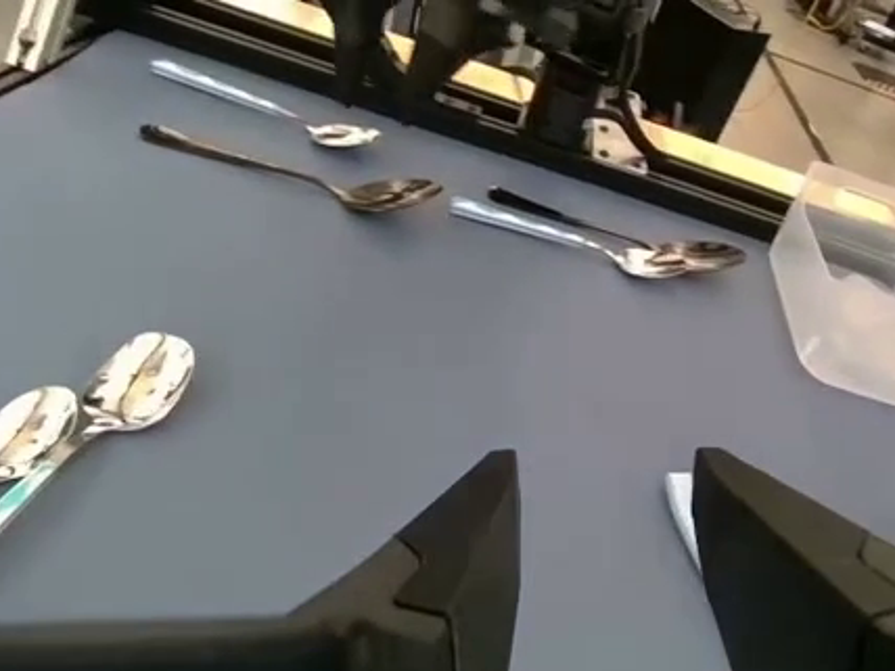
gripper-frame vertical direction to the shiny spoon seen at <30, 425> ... down
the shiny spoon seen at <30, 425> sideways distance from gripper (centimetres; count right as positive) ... -21.5
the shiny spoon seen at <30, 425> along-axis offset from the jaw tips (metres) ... 0.155
